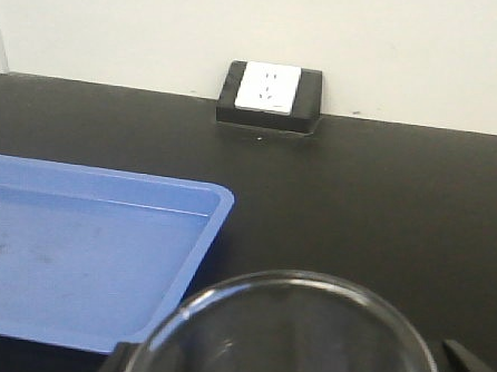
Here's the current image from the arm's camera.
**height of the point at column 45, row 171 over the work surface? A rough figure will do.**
Approx. 27 millimeters

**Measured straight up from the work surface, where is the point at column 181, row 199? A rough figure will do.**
Approx. 15 millimeters

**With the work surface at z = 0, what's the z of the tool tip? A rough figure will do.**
Approx. 231 millimeters

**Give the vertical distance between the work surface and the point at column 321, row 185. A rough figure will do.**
Approx. 0 millimeters

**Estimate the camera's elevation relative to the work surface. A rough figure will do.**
Approx. 322 millimeters

